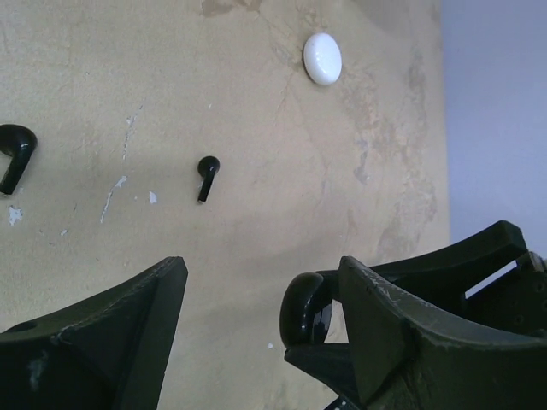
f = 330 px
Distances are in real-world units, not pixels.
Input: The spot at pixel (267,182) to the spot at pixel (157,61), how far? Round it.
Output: 13 cm
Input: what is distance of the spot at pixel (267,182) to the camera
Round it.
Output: 29 cm
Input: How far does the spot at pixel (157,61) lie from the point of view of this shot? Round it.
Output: 21 cm
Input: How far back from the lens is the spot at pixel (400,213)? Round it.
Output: 50 cm
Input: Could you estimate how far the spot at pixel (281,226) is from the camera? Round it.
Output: 30 cm
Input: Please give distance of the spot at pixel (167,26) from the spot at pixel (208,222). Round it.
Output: 14 cm
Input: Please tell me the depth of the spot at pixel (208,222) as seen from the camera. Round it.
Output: 24 cm
